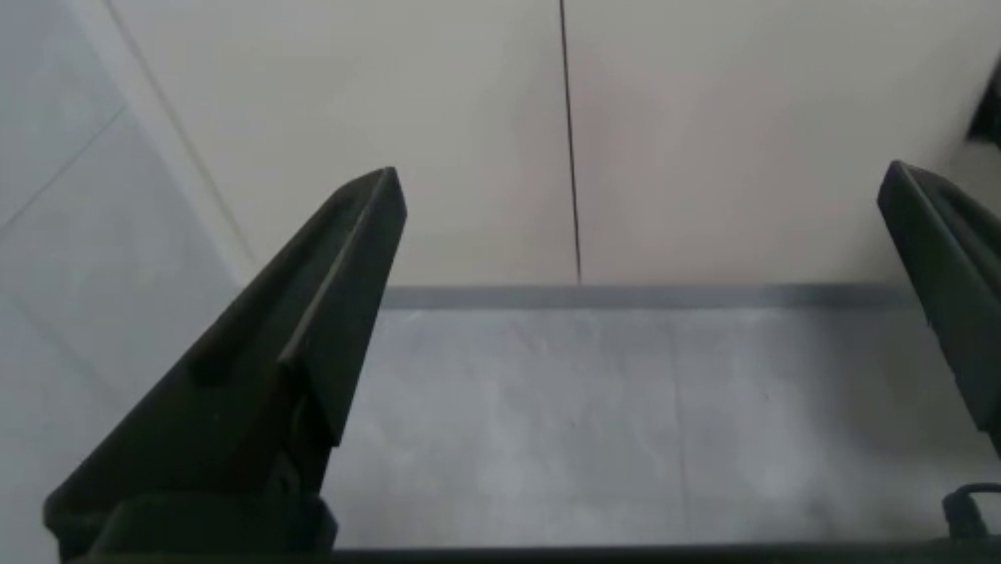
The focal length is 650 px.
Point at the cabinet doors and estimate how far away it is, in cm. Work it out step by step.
Location: (761, 28)
Endpoints: (571, 66), (994, 66)
Apparent size = 994 - 571 = 423 px
Real size: about 40.8 cm
Distance from the camera = focal length * real size / apparent size = 650 * 40.8 / 423 = 62.7 cm
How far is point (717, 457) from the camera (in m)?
0.775
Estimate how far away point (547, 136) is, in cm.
67.2
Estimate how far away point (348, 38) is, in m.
0.590
